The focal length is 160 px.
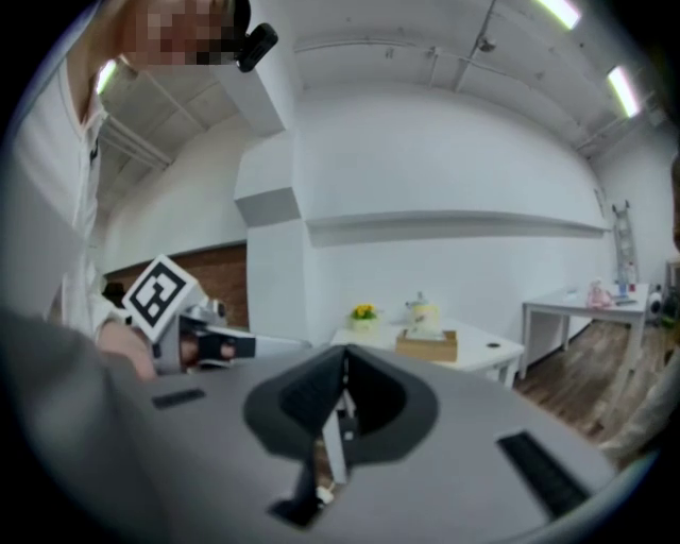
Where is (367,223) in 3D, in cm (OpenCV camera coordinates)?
(16.1, -31.4, 106.9)

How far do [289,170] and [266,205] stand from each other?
0.248m

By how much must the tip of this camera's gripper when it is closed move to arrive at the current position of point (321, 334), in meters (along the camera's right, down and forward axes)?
(-0.146, 0.393, 0.944)

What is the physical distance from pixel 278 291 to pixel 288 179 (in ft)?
2.140

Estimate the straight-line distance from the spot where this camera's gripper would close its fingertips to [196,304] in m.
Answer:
0.133

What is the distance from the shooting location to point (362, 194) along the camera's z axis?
92.9 cm

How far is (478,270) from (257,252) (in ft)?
5.037

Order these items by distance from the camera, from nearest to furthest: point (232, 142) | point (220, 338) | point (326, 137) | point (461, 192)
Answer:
point (220, 338)
point (461, 192)
point (326, 137)
point (232, 142)

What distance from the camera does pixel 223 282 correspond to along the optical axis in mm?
1170

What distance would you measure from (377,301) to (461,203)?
857 millimetres

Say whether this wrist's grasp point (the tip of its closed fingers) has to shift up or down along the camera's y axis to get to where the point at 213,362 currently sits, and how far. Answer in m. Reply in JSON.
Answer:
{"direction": "down", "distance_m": 0.027}

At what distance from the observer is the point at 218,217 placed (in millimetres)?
1076

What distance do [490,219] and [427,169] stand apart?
65.7 cm

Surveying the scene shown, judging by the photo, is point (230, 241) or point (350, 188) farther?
point (230, 241)

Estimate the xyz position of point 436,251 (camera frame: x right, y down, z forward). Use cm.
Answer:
(63.5, -12.4, 101.0)

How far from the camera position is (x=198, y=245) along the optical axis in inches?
42.50

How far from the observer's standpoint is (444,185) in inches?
34.75

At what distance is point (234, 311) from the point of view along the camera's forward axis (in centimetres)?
113.9

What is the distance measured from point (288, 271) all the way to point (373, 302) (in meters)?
0.573

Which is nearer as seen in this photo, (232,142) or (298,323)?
(298,323)

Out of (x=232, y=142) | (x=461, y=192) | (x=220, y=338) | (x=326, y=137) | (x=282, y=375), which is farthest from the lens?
(x=232, y=142)

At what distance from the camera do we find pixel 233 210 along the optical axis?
1.063 metres

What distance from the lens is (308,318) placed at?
2.937 feet

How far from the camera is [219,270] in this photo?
1184mm

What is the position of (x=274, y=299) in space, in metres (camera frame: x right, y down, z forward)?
(-0.413, 0.178, 0.907)

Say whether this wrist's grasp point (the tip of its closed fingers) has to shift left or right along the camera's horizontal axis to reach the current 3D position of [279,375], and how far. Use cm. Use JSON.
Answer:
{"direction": "left", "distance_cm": 2.1}

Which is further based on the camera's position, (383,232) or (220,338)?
(383,232)
